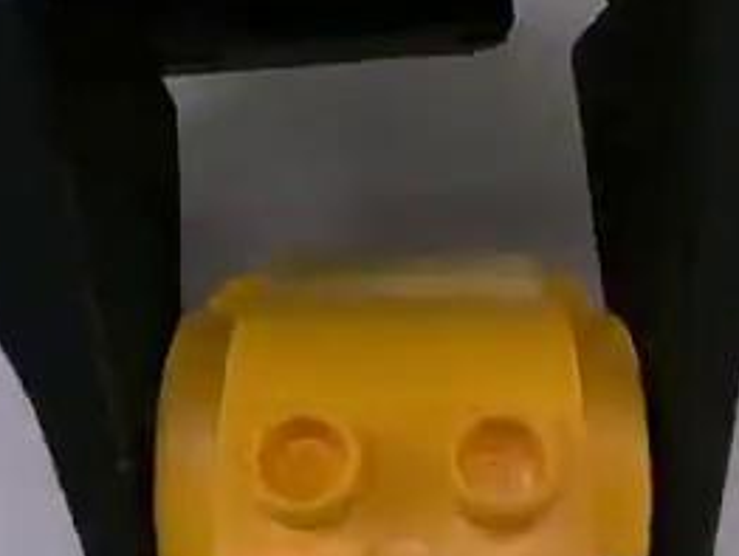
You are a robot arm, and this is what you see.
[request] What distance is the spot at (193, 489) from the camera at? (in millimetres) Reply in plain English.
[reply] The z-distance from the camera to the spot at (193, 489) is 98 mm.
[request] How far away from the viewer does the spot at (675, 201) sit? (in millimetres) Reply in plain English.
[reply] The z-distance from the camera to the spot at (675, 201) is 104 mm.
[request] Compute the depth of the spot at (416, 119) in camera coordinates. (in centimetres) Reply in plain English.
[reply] The estimated depth of the spot at (416, 119) from the camera is 17.5 cm.
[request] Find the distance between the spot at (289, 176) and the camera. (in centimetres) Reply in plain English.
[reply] Seen from the camera, the spot at (289, 176) lies at a depth of 17.1 cm.
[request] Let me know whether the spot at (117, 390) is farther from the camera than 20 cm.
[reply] Nope
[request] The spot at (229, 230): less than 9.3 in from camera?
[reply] Yep
